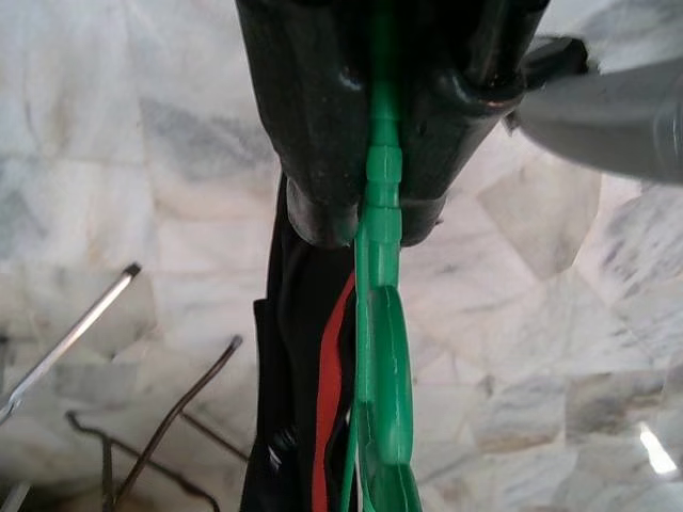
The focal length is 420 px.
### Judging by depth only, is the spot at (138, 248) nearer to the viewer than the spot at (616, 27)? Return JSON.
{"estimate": false}

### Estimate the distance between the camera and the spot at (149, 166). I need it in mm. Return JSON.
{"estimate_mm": 853}

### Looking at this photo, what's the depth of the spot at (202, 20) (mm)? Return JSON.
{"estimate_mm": 711}

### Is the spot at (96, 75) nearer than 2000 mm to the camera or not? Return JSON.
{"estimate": true}

